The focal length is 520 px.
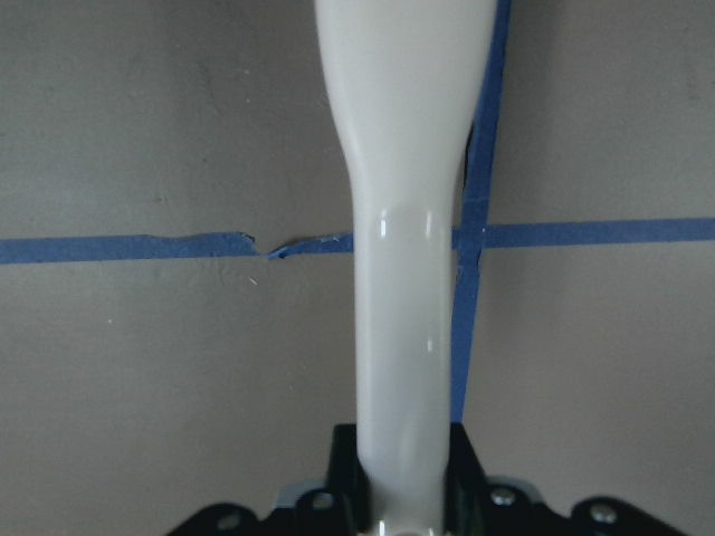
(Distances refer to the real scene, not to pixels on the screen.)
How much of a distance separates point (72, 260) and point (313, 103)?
11.0 cm

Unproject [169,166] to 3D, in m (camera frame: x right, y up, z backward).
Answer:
(-0.068, 0.034, -0.180)

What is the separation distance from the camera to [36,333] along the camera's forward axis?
0.209 meters

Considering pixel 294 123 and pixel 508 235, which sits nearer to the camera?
pixel 294 123

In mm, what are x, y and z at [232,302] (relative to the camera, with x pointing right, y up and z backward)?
(-53, -15, -208)

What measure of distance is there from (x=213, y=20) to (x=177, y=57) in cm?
1.7

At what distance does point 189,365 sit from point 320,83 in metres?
0.130

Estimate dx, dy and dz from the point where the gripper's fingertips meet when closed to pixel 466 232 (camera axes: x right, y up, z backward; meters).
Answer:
(0.028, 0.072, -0.039)

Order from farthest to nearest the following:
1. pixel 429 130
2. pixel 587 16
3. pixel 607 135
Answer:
pixel 607 135 → pixel 587 16 → pixel 429 130

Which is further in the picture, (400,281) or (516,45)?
(516,45)

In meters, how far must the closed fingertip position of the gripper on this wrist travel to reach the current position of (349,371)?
0.072

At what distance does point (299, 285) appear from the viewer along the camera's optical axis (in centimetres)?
20.6

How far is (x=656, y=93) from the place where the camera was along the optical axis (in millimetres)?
177

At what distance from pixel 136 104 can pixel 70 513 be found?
8.50 inches

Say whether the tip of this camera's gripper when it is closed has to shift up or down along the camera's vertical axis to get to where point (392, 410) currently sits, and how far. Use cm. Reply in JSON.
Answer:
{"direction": "up", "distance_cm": 2.6}

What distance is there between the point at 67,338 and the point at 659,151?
24.2 cm

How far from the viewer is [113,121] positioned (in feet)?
0.562

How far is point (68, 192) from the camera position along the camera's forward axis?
0.182m

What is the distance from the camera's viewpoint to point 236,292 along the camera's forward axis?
20.6 centimetres

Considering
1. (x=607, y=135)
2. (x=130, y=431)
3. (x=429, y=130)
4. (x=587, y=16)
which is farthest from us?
(x=130, y=431)

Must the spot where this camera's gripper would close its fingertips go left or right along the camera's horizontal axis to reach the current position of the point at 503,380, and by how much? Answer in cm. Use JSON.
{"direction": "right", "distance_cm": 5.3}

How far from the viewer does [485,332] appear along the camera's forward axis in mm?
222

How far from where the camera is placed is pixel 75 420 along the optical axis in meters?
0.233

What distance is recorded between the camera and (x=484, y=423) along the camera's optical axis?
249mm

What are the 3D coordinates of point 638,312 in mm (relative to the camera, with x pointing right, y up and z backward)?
(118, -20, -221)

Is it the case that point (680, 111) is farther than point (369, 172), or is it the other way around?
point (680, 111)

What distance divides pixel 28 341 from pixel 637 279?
25.2cm
